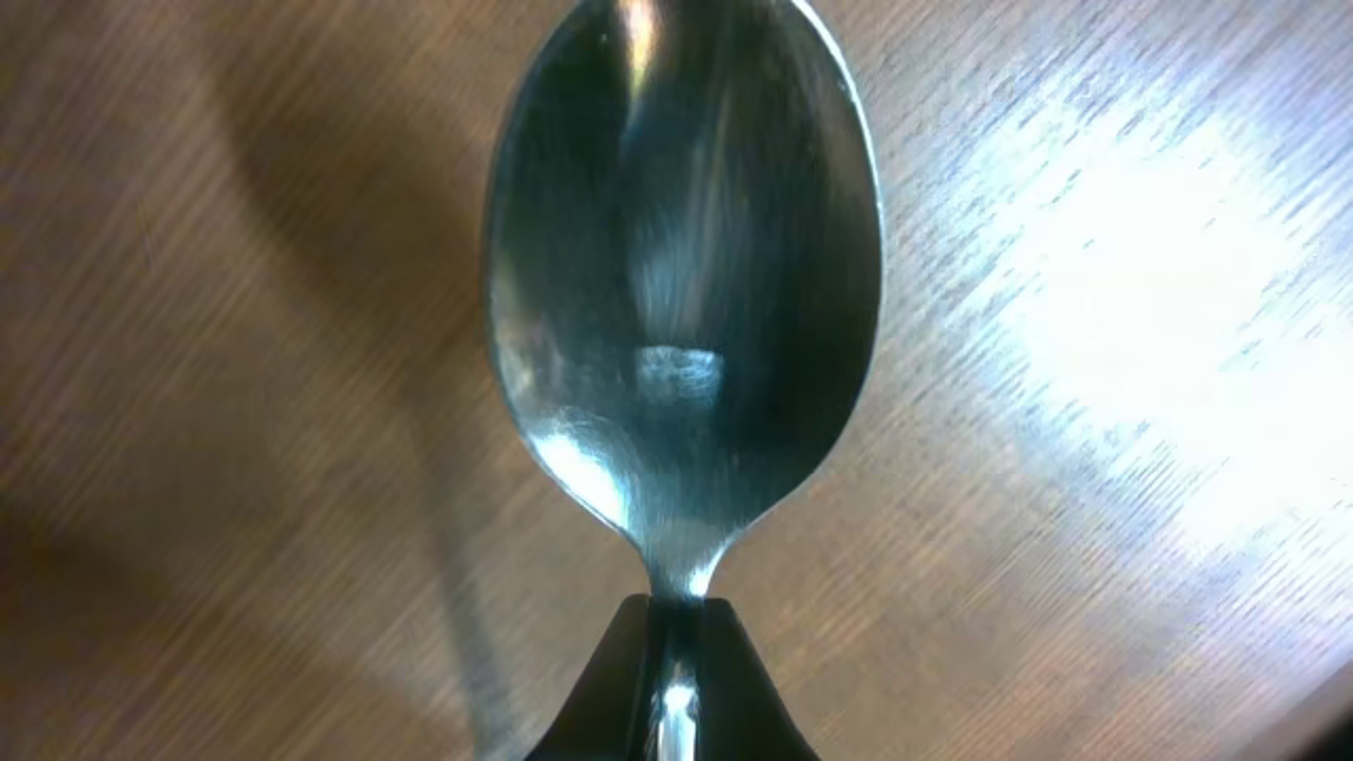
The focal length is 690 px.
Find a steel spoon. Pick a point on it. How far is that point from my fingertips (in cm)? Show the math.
Where the fingertips would meet: at (669, 630), depth: about 9.5 cm
Steel spoon: at (683, 231), depth: about 8.2 cm
Ahead = object depth - fingertip depth = 8.2 - 9.5 = -1.3 cm
Right of the fingertips: about 0.2 cm
Down from the fingertips: about -5.2 cm
Distance = sqrt(ahead^2 + right^2 + down^2) = sqrt((-1.3)^2 + 0.2^2 + (-5.2)^2) = 5.4 cm
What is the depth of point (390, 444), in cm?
13.3
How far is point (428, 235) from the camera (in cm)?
12.3
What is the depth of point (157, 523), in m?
0.133
